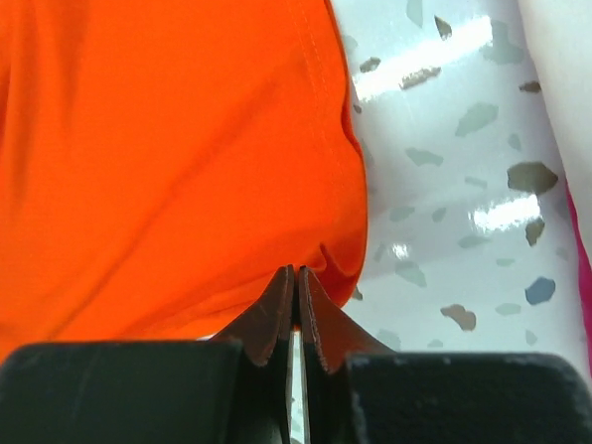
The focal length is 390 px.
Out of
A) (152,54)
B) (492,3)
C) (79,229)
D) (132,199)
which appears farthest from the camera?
(79,229)

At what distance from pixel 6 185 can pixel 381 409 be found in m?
0.346

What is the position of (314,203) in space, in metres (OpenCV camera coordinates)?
(0.010, -0.010, 0.215)

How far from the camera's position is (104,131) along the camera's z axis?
253 mm

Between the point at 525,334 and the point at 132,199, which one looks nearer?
the point at 525,334

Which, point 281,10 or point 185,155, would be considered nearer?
point 281,10

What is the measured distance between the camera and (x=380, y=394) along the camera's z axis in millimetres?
31

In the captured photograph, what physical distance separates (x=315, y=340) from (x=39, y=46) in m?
0.277

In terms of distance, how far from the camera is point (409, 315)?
21.8 centimetres

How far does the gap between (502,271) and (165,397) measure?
202mm

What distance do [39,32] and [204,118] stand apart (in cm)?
12.8

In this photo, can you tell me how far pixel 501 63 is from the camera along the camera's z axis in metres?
0.175

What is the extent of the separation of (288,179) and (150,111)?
96 mm

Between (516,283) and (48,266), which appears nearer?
(516,283)

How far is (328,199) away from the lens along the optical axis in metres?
0.212

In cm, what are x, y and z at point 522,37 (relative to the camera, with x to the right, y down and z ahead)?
(9.9, -8.1, 17.0)

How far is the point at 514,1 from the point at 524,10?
3.8 centimetres

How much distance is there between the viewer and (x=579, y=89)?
0.130 m

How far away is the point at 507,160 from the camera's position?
183 millimetres

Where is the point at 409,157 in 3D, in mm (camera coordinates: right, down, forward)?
(58, -33, 198)

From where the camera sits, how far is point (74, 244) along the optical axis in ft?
0.930

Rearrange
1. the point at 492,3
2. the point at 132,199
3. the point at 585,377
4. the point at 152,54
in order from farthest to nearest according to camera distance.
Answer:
the point at 132,199, the point at 152,54, the point at 585,377, the point at 492,3

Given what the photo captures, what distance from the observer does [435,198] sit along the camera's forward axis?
0.198m
